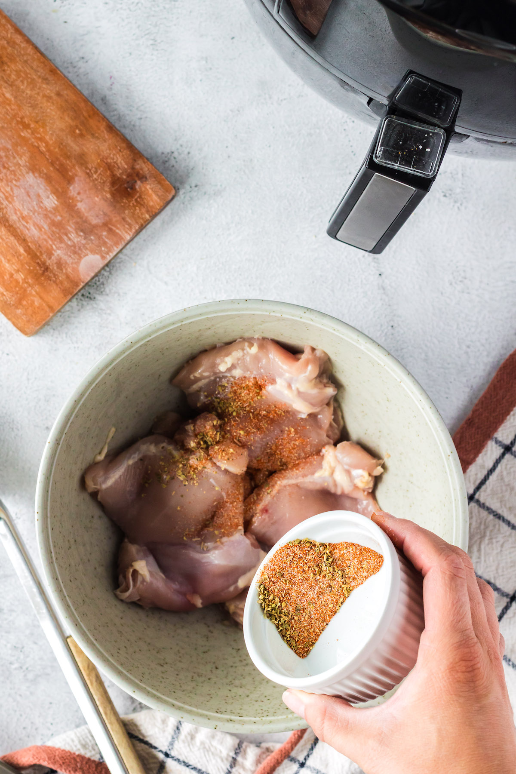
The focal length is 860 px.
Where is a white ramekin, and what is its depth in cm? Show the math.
Position in the image: (354, 627)
Edge pixels: (307, 690), (392, 545)
Span in the image = sqrt((392 - 307)^2 + (690 - 545)^2) = 168 px
True span: about 7.9 cm
Distance = focal length * true span / span in the image = 860 * 7.9 / 168 = 40.4 cm
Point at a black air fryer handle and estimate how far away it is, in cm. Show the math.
Position in the image: (397, 164)
Edge pixels: (354, 246), (440, 84)
Span in the image = sqrt((440 - 354)^2 + (246 - 84)^2) = 183 px
True span: about 9.0 cm
Distance = focal length * true span / span in the image = 860 * 9.0 / 183 = 42.3 cm
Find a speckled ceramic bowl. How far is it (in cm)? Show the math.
Position in the image: (129, 403)
Edge pixels: (83, 648), (370, 341)
Span in the image = sqrt((370 - 83)^2 + (648 - 341)^2) = 420 px
True span: about 22.7 cm
Distance = focal length * true span / span in the image = 860 * 22.7 / 420 = 46.5 cm
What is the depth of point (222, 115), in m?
0.571
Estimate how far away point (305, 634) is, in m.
0.427
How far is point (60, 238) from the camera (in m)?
0.558
